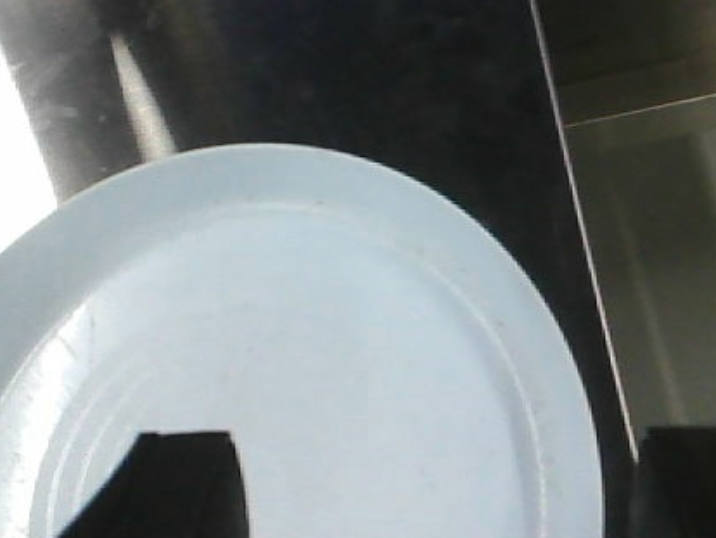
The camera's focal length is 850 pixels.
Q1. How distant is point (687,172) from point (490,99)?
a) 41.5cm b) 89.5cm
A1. b

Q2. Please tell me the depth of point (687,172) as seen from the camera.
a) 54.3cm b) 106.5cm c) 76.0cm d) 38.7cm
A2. b

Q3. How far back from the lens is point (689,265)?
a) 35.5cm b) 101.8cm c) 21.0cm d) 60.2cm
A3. b

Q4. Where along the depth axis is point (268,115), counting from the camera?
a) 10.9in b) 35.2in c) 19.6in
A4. a

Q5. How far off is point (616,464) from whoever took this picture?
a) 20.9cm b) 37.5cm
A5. a

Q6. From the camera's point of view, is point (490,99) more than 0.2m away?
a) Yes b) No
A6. a

